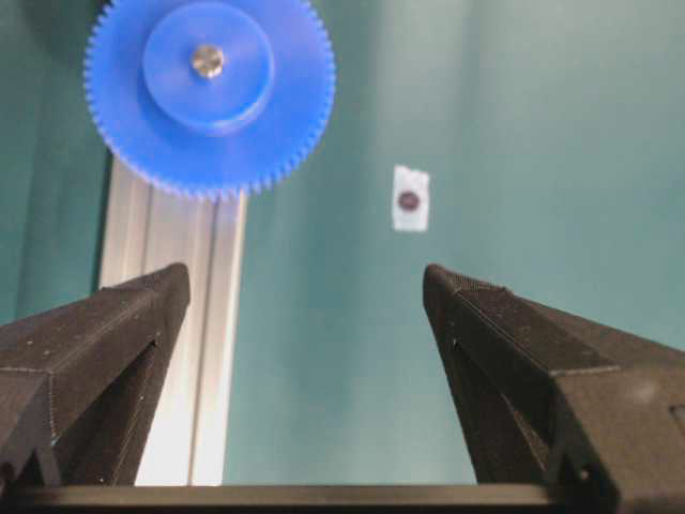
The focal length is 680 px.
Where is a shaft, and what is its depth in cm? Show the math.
Position in the image: (206, 60)
Endpoints: (193, 53), (223, 68)
Apparent size = √((223 − 193)² + (68 − 53)²) = 34 px
True size ≈ 1.2 cm
Distance from the camera = focal length × true size ÷ apparent size = 680 × 1.2 ÷ 34 = 24.0 cm
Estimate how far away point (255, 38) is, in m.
0.256
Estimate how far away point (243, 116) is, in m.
0.257
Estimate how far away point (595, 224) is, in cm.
33.6
